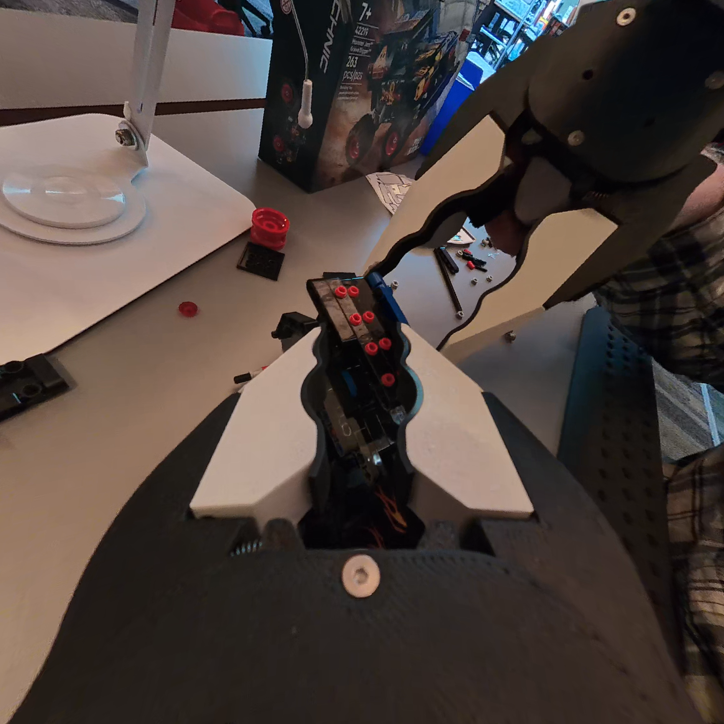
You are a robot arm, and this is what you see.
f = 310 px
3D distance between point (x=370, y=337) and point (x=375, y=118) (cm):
31.4
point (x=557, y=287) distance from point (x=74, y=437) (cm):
23.8
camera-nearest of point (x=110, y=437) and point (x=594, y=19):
point (x=594, y=19)
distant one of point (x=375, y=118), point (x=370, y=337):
point (x=375, y=118)
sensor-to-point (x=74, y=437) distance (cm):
15.3
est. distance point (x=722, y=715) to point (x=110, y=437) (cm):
36.8
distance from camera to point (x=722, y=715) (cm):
17.2
